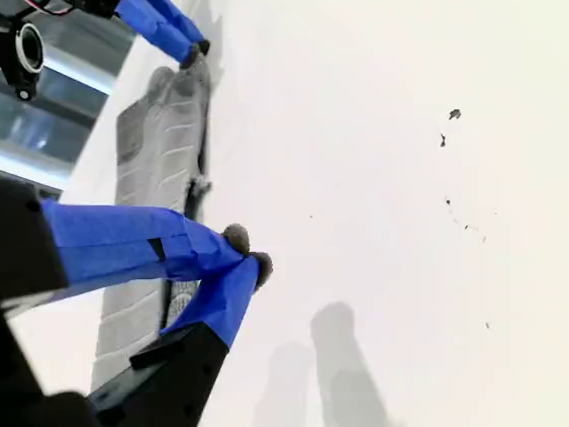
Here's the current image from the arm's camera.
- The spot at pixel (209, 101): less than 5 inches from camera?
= No.
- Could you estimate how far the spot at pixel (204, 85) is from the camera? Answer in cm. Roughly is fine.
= 32
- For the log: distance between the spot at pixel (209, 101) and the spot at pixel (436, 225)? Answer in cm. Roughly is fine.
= 21
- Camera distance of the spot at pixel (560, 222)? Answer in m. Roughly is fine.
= 0.11
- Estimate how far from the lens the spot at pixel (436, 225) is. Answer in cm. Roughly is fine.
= 13
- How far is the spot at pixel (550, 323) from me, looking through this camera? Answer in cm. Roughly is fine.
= 10
